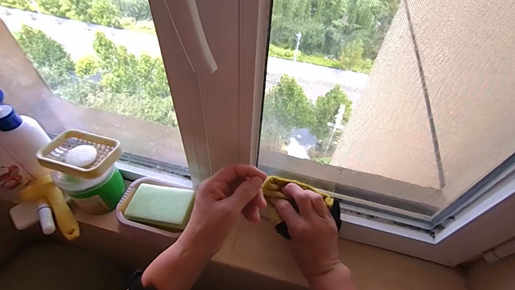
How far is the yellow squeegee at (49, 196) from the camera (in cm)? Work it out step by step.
Edge pixels: (32, 183), (72, 240)
Actual size ≈ 12.5 cm
Size in the image = √((72 - 32)² + (240 - 183)²) = 70 px
Focal length ≈ 280 px
Distance = focal length × actual size / size in the image = 280 × 12.5 / 70 = 50.0 cm
